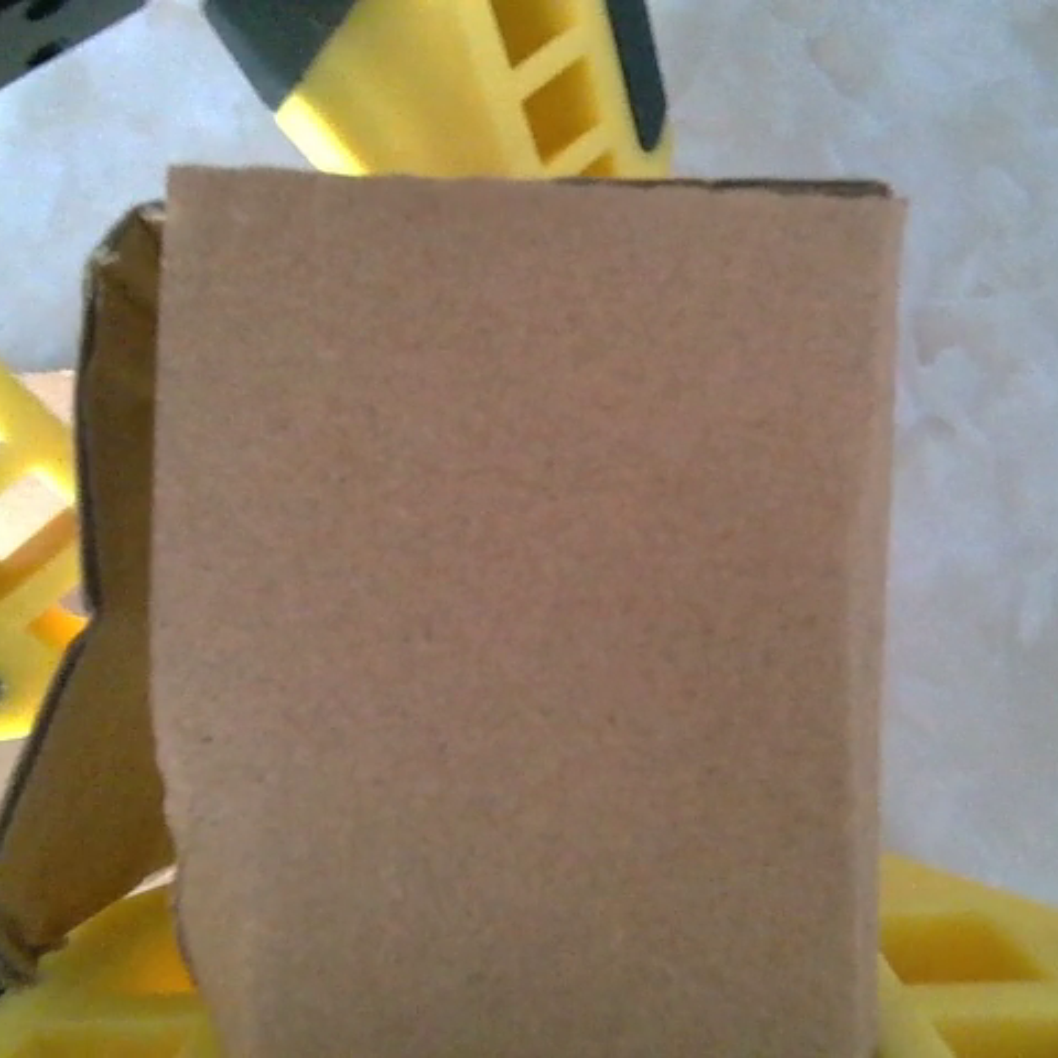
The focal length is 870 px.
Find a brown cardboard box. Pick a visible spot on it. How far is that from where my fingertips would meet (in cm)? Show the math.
Where the fingertips would meet: at (566, 866), depth ≈ 9.3 cm
Brown cardboard box: at (508, 560), depth ≈ 4.8 cm
Ahead = object depth - fingertip depth = 4.8 - 9.3 = -4.5 cm
Right of the fingertips ≈ -0.3 cm
Down from the fingertips ≈ -3.4 cm
Straight-line distance = √(ahead² + right² + down²) = √((-4.5)² + (-0.3)² + (-3.4)²) = 5.6 cm
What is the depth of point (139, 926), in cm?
6.9
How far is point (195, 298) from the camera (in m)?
0.049
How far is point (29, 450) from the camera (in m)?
0.073
